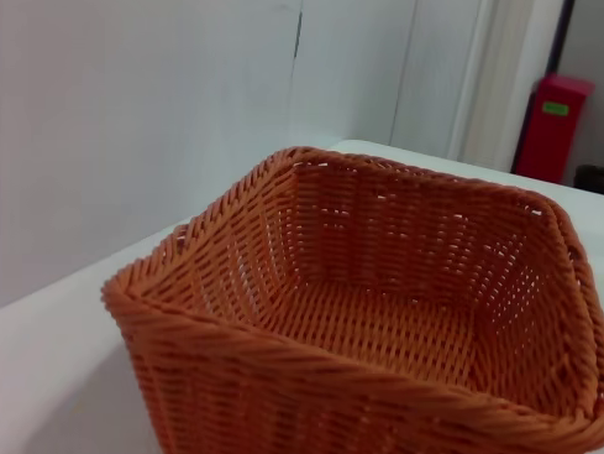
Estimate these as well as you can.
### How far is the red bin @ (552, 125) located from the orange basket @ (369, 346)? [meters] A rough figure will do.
2.29 m

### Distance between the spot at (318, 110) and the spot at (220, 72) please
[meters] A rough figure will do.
0.23 m

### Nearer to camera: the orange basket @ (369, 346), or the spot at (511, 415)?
The spot at (511, 415)

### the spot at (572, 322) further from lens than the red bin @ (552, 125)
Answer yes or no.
No

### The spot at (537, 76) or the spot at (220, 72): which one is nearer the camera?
The spot at (220, 72)

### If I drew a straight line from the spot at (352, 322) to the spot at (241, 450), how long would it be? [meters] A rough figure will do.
0.19 m

